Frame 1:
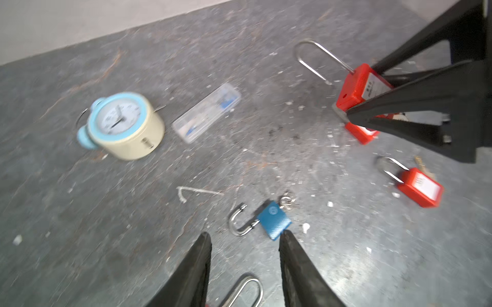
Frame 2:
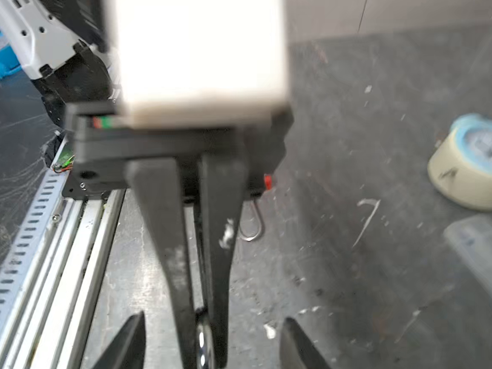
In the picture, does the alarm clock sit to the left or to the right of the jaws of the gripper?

right

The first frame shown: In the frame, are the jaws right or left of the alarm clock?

right

